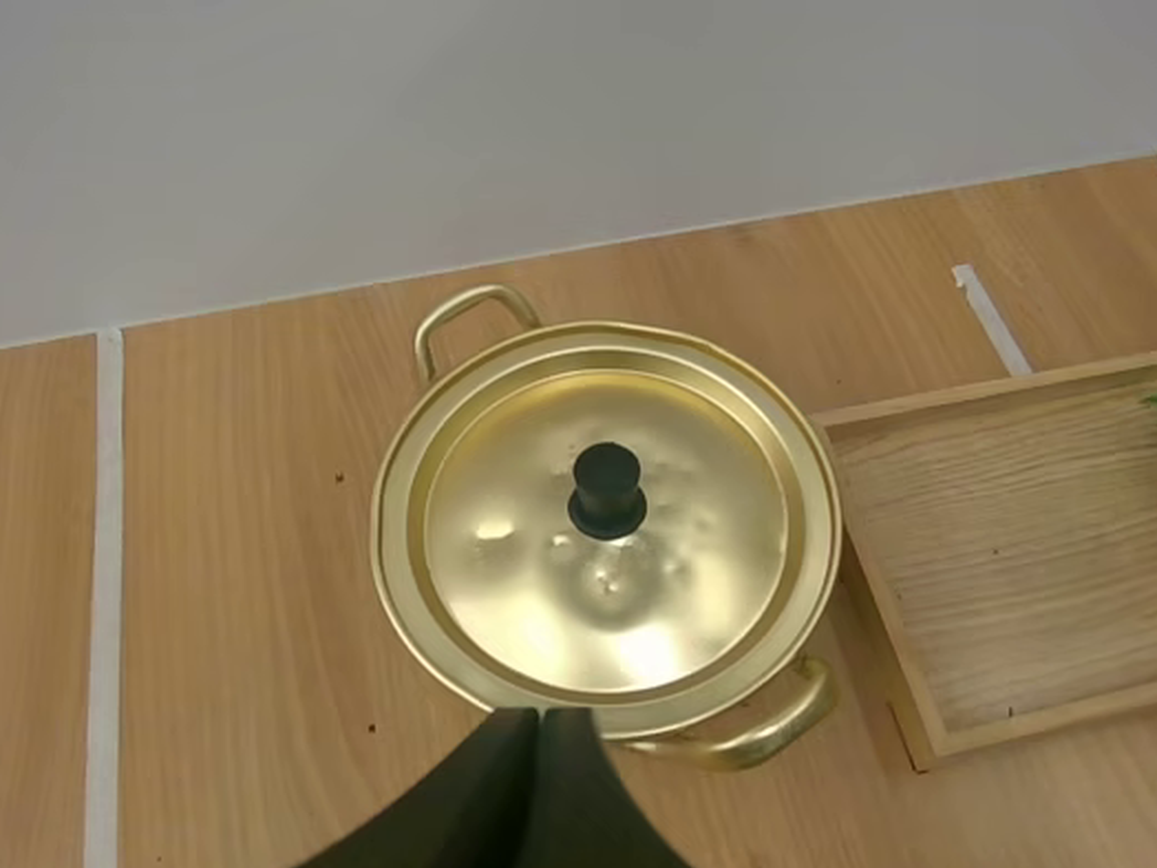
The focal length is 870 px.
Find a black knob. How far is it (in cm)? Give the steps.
Position in the image: (610, 493)
Endpoints: (607, 442), (607, 540)
Span in the image = 540 - 442 = 98 px
Real span ≈ 3.5 cm
Distance from the camera = focal length × real span / span in the image = 870 × 3.5 / 98 = 31.1 cm
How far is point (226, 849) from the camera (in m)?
0.33
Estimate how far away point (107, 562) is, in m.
0.38
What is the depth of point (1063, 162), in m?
0.50
